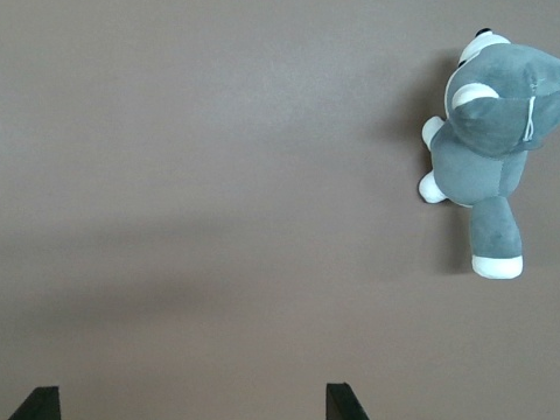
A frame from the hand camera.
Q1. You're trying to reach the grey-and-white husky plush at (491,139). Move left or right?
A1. right

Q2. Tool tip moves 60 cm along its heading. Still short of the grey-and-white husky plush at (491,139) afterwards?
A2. Nope.

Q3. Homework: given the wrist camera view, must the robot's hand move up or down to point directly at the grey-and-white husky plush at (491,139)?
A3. up

